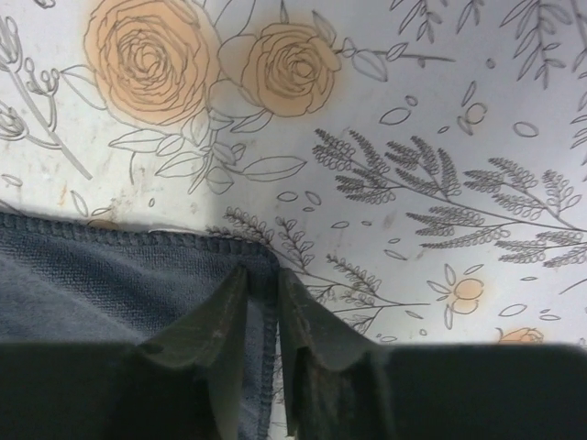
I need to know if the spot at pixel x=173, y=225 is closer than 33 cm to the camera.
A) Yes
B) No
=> A
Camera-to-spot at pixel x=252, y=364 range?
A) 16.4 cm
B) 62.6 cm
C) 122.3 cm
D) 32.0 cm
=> A
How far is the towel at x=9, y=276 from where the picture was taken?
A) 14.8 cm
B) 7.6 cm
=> A
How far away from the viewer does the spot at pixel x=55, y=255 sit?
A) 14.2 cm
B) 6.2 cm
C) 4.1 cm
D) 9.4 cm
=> A
